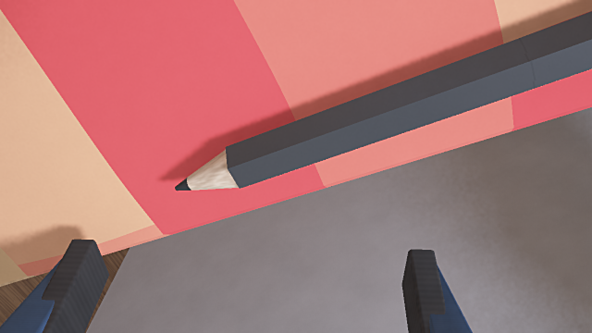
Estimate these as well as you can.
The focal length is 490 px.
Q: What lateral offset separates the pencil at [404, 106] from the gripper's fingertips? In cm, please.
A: Something like 3 cm right.
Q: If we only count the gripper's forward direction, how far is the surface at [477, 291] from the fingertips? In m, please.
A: Estimated 0.24 m.
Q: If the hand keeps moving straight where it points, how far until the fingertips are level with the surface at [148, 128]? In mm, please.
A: Still 9 mm.
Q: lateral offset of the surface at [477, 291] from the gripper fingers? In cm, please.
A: It comes to 18 cm right.
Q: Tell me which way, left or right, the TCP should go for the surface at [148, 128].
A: Hmm, left.
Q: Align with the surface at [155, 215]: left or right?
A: Hmm, left.
